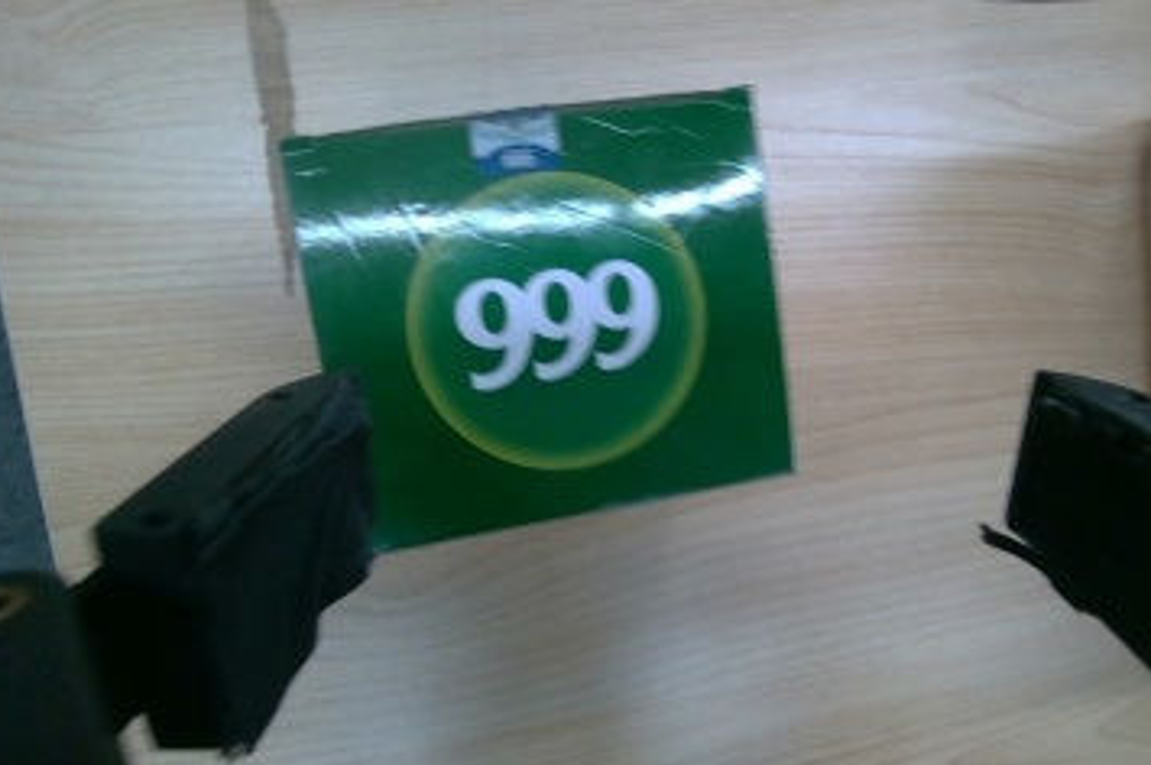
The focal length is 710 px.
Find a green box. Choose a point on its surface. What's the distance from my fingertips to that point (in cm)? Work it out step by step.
Where the fingertips would meet: at (679, 436), depth ≈ 11.4 cm
Green box: at (536, 251), depth ≈ 12.8 cm
Forward = object depth - fingertip depth = 12.8 - 11.4 = 1.4 cm
Right of the fingertips ≈ -2.5 cm
Down from the fingertips ≈ -3.3 cm
Straight-line distance = sqrt(forward^2 + right^2 + down^2) = sqrt(1.4^2 + (-2.5)^2 + (-3.3)^2) = 4.4 cm
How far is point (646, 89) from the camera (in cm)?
20.3
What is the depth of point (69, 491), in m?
0.189
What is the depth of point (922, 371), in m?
0.226
